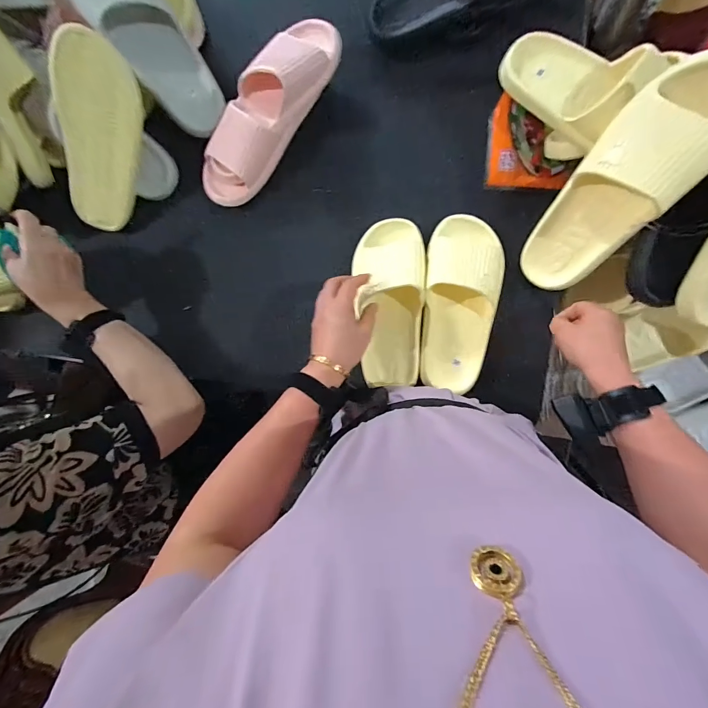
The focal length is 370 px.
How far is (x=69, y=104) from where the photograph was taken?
0.49m

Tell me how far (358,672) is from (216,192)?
24.12 inches

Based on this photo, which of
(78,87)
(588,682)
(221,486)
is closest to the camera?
(588,682)

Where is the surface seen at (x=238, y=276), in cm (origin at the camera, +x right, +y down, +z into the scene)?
(-18.6, -12.5, 59.5)

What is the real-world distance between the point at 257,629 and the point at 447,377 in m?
0.40

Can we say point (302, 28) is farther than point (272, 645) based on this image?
Yes

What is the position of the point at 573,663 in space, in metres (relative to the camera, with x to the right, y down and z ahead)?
(0.089, 0.126, 0.150)

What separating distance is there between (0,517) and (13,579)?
108mm

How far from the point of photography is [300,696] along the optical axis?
5.69 inches

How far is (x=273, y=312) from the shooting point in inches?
24.25

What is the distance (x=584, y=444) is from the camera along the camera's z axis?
1.372 feet

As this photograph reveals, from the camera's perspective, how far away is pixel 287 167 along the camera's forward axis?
0.58m

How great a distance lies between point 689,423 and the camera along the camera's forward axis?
1.892ft

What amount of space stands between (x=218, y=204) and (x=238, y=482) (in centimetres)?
43.6

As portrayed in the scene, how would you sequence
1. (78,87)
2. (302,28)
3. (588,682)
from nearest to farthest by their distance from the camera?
(588,682)
(78,87)
(302,28)

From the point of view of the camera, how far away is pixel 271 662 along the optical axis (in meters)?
0.16

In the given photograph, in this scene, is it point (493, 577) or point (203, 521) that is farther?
point (203, 521)

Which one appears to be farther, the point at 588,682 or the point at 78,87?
the point at 78,87

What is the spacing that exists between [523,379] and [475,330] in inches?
3.80

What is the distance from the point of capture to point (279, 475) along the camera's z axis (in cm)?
36.1

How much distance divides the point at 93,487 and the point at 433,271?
50.7 cm

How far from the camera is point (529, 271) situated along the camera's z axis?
1.680 feet

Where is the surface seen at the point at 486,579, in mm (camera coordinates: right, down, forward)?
(64, 109, 179)
